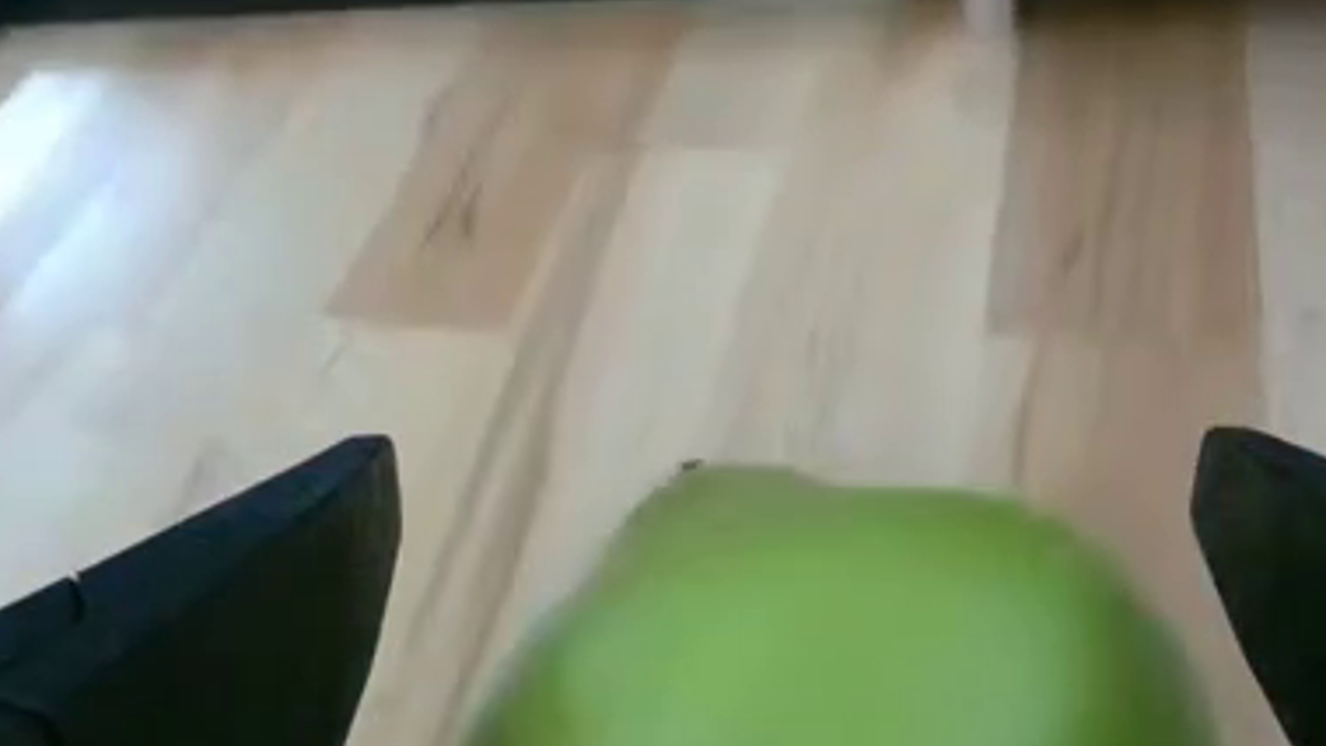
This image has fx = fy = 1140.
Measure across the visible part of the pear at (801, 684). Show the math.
True size ≈ 6.7 cm
Opposite edges: (502, 684), (1194, 684)
Size in pixels = 1194 - 502 = 692 px
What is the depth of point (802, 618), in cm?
10.1
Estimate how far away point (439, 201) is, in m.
0.26
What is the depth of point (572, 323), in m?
0.22
